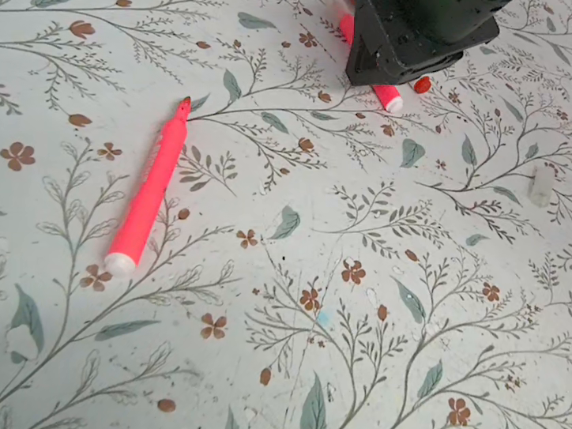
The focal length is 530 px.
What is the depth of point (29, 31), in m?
0.337
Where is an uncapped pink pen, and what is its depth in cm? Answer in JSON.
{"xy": [148, 190], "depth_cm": 29.0}
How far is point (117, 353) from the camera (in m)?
0.251
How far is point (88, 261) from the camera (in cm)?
27.0
